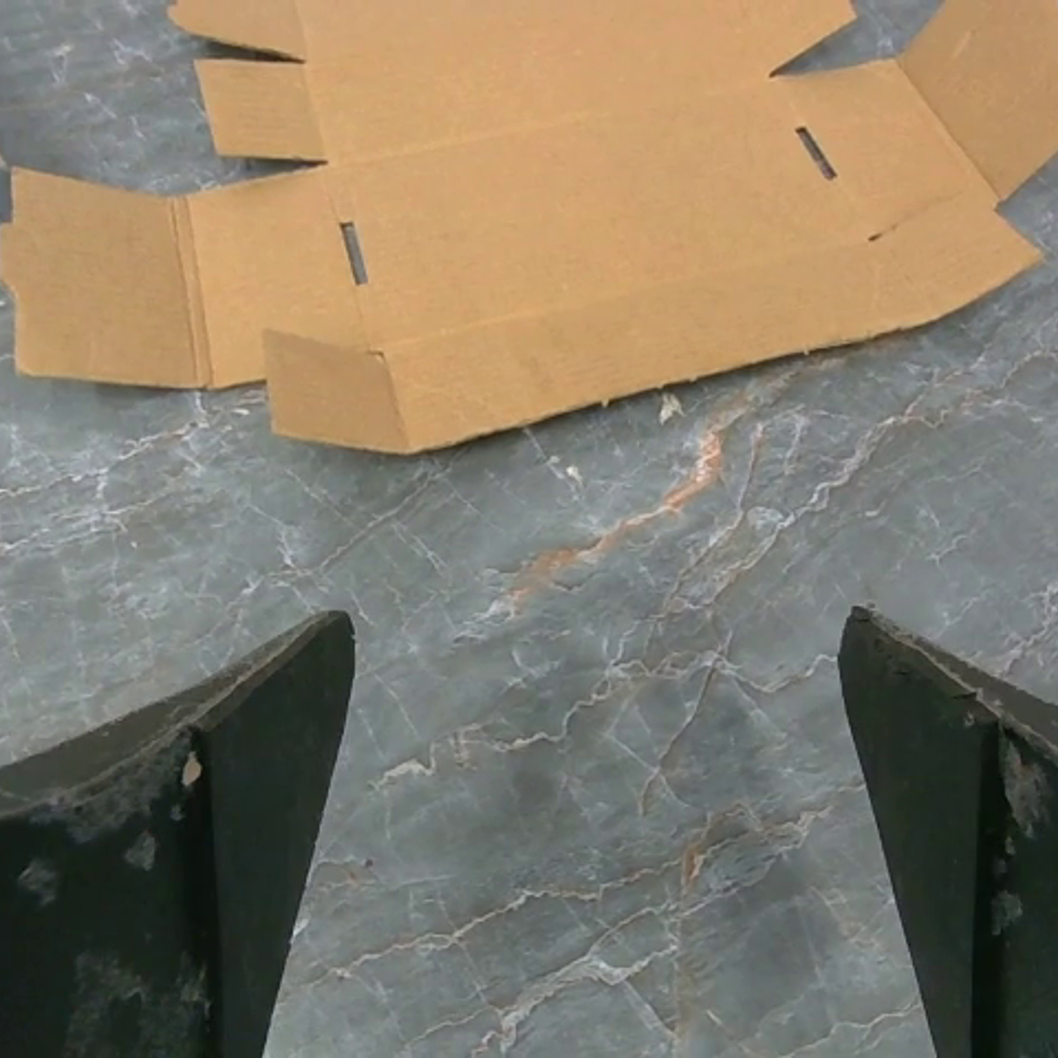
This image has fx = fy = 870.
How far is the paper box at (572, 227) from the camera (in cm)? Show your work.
Physical size ≈ 31.9 cm
Opposite edges: (5, 227), (1008, 227)
Size in the image = 1008 − 5 = 1003 px
Depth = focal length × physical size ÷ size in the image = 870 × 31.9 ÷ 1003 = 27.7 cm
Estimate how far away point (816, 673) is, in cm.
23.5
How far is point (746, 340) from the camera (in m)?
0.27
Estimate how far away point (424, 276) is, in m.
0.29
